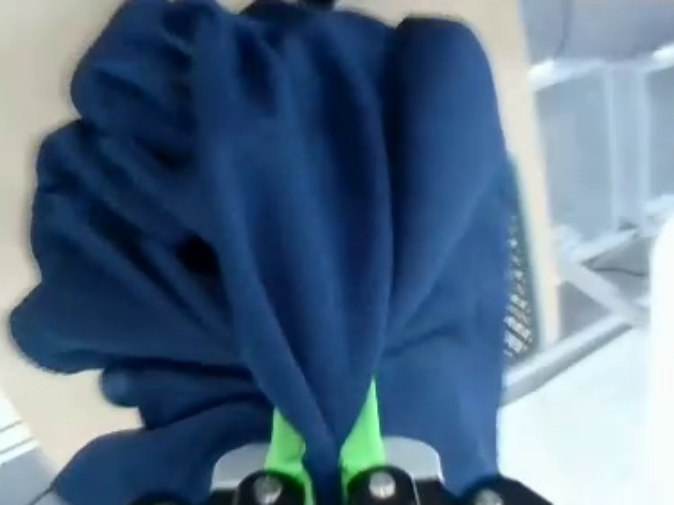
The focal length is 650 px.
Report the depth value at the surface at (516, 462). Roughly 182.5 cm.
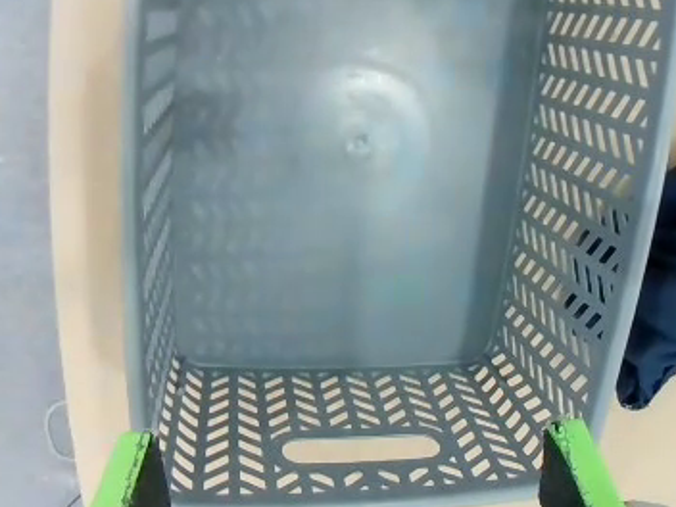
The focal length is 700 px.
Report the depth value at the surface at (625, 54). Roughly 29.2 cm.
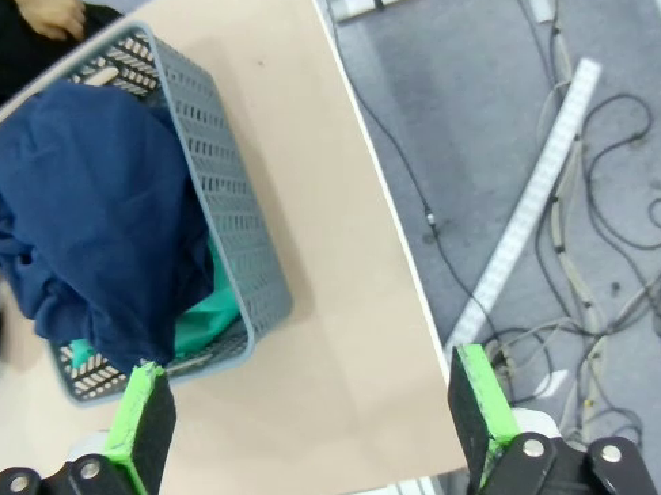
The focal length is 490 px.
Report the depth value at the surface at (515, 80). Roughly 124.5 cm.
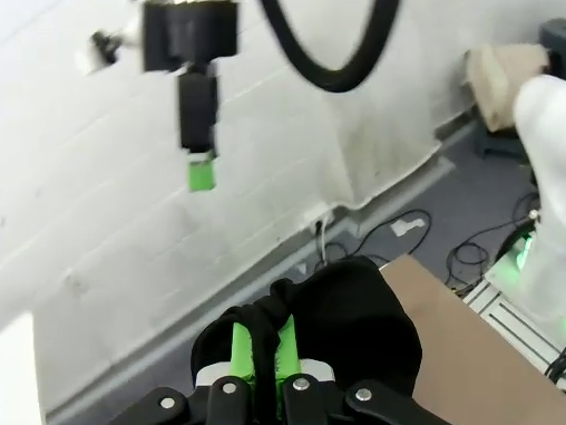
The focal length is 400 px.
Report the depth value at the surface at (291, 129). Roughly 159.2 cm.
